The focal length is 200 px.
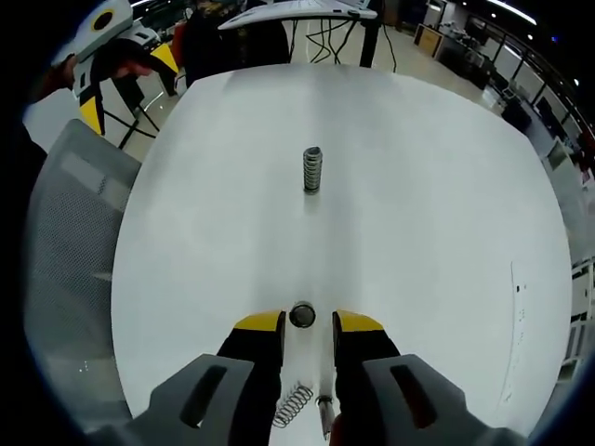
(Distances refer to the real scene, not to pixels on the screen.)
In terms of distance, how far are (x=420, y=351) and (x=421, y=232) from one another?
0.411 ft

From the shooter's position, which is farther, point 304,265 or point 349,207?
point 349,207

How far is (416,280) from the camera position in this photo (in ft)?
0.55

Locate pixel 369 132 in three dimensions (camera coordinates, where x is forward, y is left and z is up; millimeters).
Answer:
(234, -87, 128)

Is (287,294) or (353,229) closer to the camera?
(287,294)

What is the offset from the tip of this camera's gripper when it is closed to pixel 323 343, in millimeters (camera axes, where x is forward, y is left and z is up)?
(23, -12, -38)

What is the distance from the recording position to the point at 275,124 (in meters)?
0.24

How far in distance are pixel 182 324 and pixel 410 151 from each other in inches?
13.27

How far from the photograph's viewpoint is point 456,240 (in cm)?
18.1

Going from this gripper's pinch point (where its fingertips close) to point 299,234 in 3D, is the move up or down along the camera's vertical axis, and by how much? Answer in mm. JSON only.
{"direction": "up", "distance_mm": 55}

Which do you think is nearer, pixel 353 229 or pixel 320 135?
pixel 353 229

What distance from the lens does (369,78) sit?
29.9 cm

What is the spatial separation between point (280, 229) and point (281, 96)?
0.744 ft

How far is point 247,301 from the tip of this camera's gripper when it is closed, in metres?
0.07

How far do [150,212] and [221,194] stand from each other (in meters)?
0.11

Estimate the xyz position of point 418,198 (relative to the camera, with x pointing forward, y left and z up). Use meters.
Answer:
(0.199, -0.131, 0.033)

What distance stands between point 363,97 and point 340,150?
14.7cm

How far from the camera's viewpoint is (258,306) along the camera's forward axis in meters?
0.16

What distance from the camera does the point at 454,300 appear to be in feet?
0.52

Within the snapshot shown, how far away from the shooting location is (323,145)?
0.22 metres

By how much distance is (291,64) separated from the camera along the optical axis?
0.32 m

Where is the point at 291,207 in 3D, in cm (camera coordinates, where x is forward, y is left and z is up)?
(19.3, 1.3, 1.9)

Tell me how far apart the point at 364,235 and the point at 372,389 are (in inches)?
5.87

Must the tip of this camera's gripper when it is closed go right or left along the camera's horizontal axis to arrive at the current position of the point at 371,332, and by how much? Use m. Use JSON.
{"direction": "right", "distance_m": 0.029}

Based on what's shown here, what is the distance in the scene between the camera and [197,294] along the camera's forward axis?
0.528 ft
